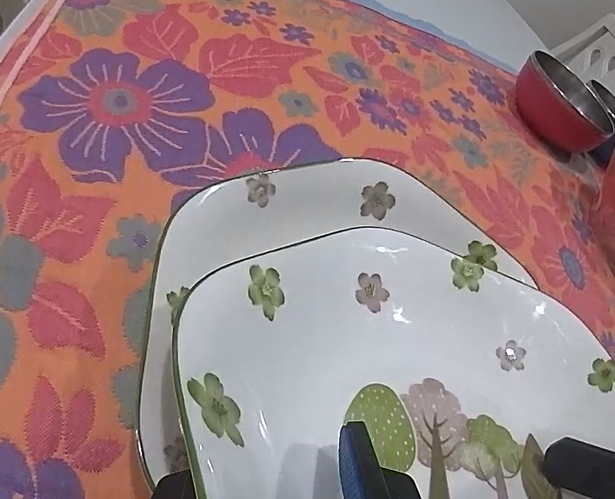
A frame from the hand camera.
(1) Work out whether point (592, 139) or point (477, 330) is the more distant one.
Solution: point (592, 139)
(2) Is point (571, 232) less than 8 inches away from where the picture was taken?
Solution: no
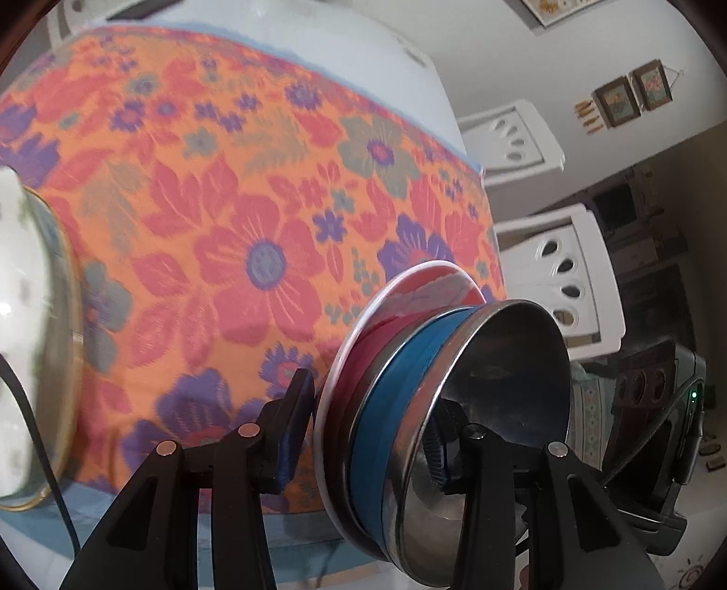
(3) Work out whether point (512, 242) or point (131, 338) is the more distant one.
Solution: point (512, 242)
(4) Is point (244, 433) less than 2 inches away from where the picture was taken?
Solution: no
